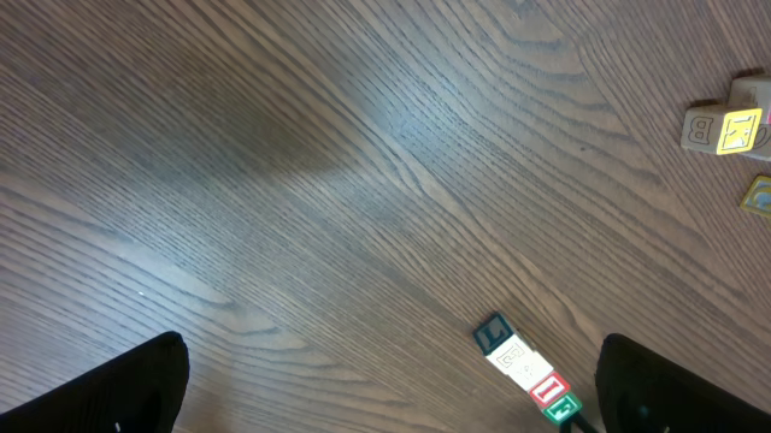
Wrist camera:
Q1. In your own frame, how far and which ways do you need to move to touch the yellow-topped cube at (721,126)? [cm]
A1. right 23.0 centimeters, up 1.1 centimeters, forward 19.7 centimeters

Q2. In your own frame, how far and which ways do you need to move to touch the green block at (566,407)? [cm]
A2. right 16.0 centimeters, down 23.1 centimeters, forward 16.5 centimeters

